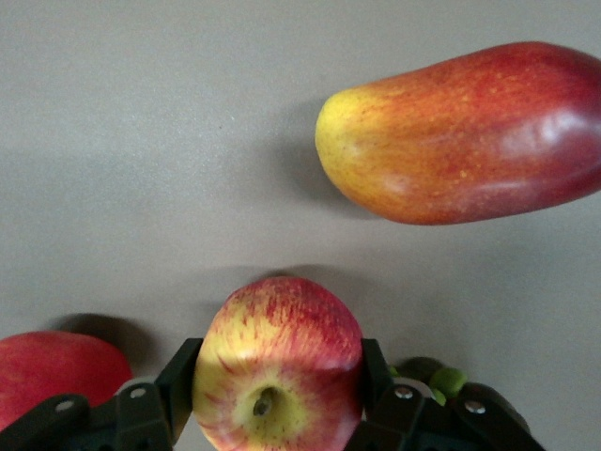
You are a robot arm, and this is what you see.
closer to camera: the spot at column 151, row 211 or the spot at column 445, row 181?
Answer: spot at column 445, row 181
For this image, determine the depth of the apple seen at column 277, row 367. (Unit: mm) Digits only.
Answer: 124
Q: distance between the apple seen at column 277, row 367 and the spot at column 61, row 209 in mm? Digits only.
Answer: 140
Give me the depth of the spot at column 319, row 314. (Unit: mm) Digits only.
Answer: 136
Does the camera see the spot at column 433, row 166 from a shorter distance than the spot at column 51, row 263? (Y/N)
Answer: Y
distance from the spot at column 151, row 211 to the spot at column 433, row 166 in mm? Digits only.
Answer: 135
